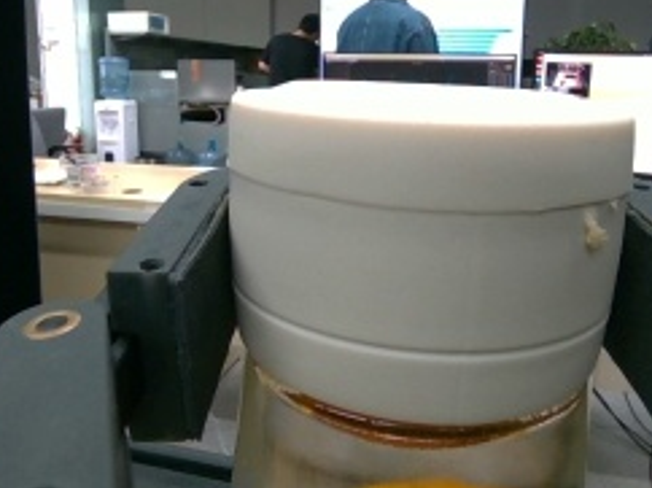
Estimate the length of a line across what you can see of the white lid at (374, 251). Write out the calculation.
Physical size: about 4.7 cm
Edge pixels: (232, 245), (614, 262)
Size in pixels = sqrt((614 - 232)^2 + (262 - 245)^2) = 382 px
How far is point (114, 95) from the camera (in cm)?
522.3
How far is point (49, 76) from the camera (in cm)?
501.7
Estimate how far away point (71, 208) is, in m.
1.626
